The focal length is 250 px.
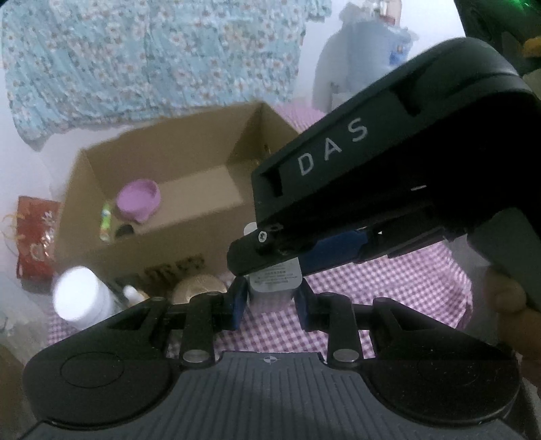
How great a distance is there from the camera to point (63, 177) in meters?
0.857

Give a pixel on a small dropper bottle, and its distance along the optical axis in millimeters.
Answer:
[134, 294], 172 millimeters

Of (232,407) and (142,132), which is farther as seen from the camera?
(142,132)

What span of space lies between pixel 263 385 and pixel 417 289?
0.293 m

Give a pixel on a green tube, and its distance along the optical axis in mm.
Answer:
(106, 222), 318 mm

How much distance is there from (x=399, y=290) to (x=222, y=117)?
1.138 feet

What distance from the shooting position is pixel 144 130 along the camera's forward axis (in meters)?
0.320

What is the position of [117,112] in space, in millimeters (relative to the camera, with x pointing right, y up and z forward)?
(-603, 431, 784)

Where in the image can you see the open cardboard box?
(189,237)

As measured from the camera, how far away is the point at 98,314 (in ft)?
0.510

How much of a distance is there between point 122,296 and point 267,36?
97.4cm

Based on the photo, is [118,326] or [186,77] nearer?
[118,326]

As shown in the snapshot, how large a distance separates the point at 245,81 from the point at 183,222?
89.4 centimetres

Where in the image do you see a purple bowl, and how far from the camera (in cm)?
[138, 200], 34.8 cm

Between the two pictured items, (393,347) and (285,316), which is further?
(285,316)

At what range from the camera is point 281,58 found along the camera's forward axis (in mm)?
864

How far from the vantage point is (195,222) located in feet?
0.681

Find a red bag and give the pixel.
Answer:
[35,237]

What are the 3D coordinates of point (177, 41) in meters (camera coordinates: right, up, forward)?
(-0.337, 0.643, 0.682)

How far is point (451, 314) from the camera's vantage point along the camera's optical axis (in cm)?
24.0

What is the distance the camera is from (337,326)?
3.11 inches

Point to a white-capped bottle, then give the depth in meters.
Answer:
[79, 298], 0.151 meters

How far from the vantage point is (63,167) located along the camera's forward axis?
829mm
